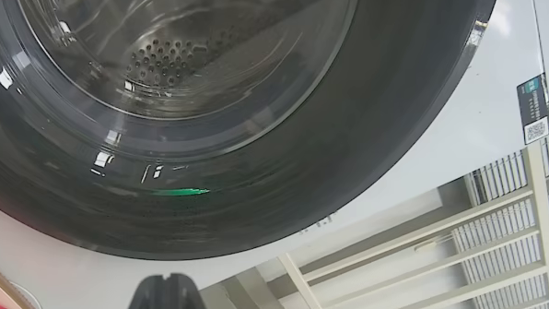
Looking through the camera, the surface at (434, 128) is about 49 cm away.
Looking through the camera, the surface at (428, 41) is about 41 cm away.
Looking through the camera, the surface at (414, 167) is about 50 cm away.
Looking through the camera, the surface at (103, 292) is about 52 cm away.
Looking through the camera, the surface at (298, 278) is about 185 cm away.
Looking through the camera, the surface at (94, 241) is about 43 cm away.
